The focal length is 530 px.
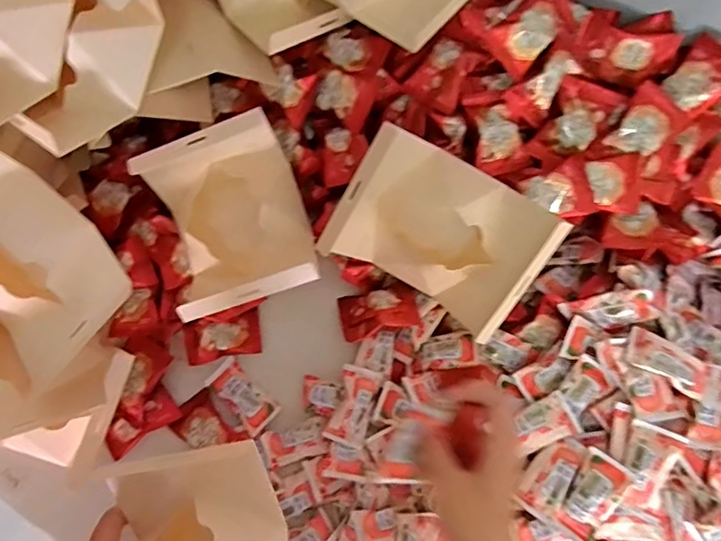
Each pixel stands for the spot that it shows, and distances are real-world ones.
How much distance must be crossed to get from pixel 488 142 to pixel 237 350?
316 mm

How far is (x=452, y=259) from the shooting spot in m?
0.518

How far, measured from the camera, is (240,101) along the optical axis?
20.47 inches

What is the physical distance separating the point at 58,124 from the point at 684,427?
1.909 feet

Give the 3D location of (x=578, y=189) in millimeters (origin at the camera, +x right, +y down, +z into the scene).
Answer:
(193, -73, 483)

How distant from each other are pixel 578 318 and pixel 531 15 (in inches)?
10.75

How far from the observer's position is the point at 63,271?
43.3 cm

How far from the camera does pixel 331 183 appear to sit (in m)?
0.497

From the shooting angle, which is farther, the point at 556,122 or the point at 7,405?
the point at 556,122

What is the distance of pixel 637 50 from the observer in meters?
0.484

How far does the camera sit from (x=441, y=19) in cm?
41.5

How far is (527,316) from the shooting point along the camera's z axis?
1.774ft

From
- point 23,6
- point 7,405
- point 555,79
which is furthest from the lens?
point 555,79

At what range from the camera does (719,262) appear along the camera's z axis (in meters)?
0.501

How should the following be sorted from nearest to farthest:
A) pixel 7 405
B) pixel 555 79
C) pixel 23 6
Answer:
pixel 23 6 < pixel 7 405 < pixel 555 79

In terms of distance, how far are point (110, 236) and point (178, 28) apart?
218 mm

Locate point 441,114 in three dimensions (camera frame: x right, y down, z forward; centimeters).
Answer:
(7.4, -14.5, 49.4)

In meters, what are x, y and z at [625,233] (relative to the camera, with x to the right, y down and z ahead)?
(0.230, -0.032, 0.476)

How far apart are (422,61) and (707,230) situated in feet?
1.011

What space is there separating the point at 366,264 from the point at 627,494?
29.6cm

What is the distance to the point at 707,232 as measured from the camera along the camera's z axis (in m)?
0.509

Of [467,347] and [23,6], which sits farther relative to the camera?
[467,347]

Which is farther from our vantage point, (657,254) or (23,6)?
(657,254)
